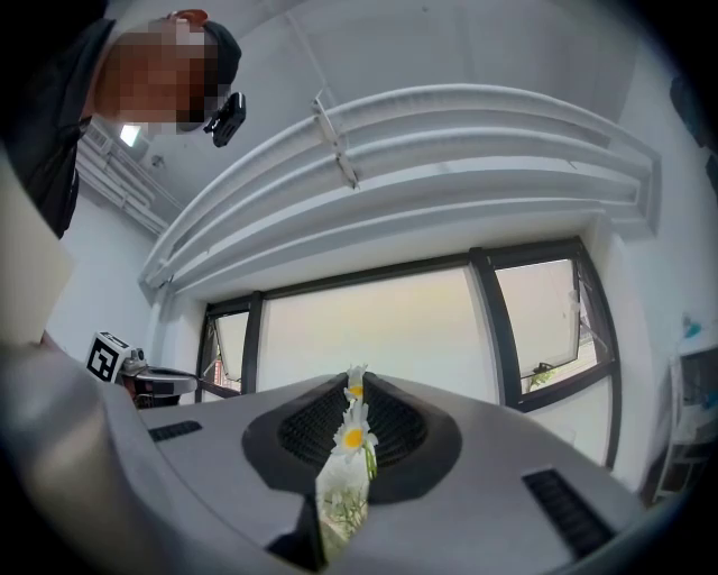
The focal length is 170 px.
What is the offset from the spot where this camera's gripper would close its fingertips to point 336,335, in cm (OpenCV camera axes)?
(-14.3, 24.5, 95.4)

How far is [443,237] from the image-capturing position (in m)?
0.806

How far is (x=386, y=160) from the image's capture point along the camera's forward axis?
615 mm

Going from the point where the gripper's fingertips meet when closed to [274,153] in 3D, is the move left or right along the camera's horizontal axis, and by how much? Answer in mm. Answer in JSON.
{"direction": "left", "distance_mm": 344}

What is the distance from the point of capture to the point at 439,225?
2.403ft

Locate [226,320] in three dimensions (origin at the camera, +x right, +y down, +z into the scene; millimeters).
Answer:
(-1373, 327, 1469)

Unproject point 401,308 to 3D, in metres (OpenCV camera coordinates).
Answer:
(0.249, 0.116, 0.991)

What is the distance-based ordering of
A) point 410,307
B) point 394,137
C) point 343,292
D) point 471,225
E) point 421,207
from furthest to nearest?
point 343,292, point 410,307, point 421,207, point 471,225, point 394,137

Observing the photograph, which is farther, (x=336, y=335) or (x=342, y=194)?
(x=336, y=335)

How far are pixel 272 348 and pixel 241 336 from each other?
1.486ft

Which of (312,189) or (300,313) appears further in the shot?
(300,313)

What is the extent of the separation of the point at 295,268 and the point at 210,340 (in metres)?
1.468

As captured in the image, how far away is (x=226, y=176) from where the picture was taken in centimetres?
59.4

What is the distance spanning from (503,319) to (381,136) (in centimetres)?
102.6

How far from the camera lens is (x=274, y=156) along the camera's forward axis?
0.559 meters

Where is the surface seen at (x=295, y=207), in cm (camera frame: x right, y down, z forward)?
(-35.3, -45.2, 85.3)

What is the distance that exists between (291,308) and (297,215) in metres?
0.693

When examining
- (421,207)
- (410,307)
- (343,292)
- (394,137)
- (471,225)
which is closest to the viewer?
(394,137)

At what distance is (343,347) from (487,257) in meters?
1.019

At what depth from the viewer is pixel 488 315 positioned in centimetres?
76.1

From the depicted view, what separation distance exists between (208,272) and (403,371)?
1.850 meters

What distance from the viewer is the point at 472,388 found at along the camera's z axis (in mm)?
713

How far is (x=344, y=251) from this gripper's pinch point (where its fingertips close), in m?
0.825

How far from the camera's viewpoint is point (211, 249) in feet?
3.504

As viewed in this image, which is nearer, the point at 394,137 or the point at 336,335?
the point at 394,137

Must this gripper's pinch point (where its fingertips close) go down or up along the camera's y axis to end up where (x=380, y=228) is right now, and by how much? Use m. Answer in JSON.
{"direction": "up", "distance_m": 0.359}

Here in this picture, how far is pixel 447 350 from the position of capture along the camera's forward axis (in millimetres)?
827
